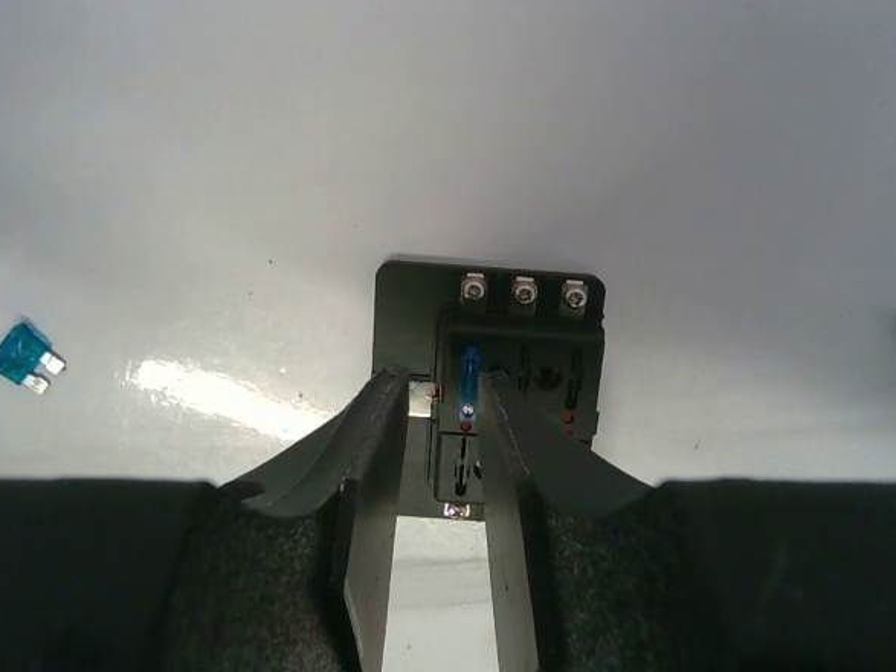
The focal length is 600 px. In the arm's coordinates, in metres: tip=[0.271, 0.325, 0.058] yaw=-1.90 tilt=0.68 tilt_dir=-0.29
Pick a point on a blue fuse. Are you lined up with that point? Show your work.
Blue fuse: at (23, 352)
Going straight down, the gripper lands at: (437, 352)
Offset right in the picture ≈ -0.135 m
Offset up in the picture ≈ -0.003 m
Picture right, in the arm's axes = (cos(yaw), sin(yaw)) = (cos(-1.90), sin(-1.90)) = (-0.323, -0.946)
Picture up, in the arm's axes = (-sin(yaw), cos(yaw)) = (0.946, -0.323)
Move = offset right × picture right + offset up × picture up = -0.135 × (-0.323, -0.946) + (-0.003) × (0.946, -0.323) = (0.041, 0.129) m
Goal = tip + move = (0.271, 0.325) + (0.041, 0.129) = (0.312, 0.454) m
Distance to move = √(0.041² + 0.129²) = 0.135 m
Lined up (within 0.02 m)? 0.135 ≥ 0.02, so no
